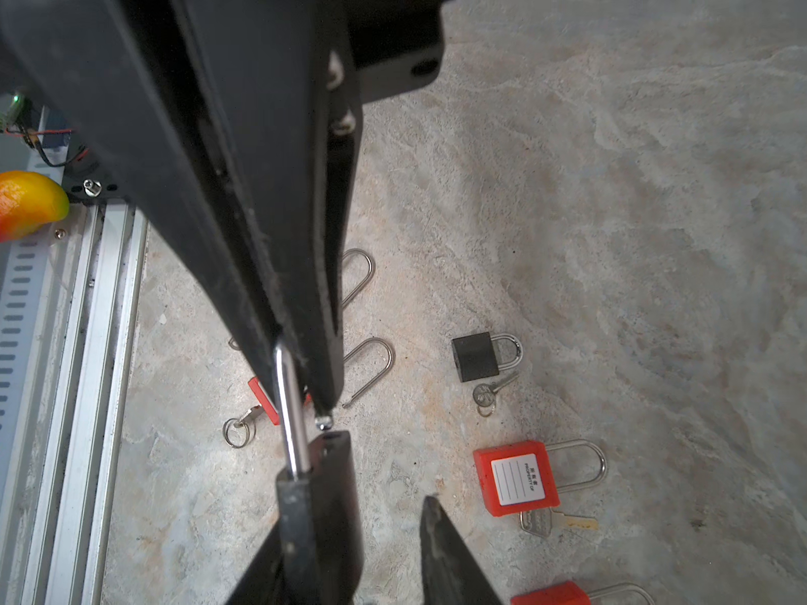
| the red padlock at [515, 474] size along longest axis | 93 mm |
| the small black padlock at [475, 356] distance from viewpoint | 259 mm |
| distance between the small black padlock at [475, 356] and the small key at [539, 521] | 116 mm |
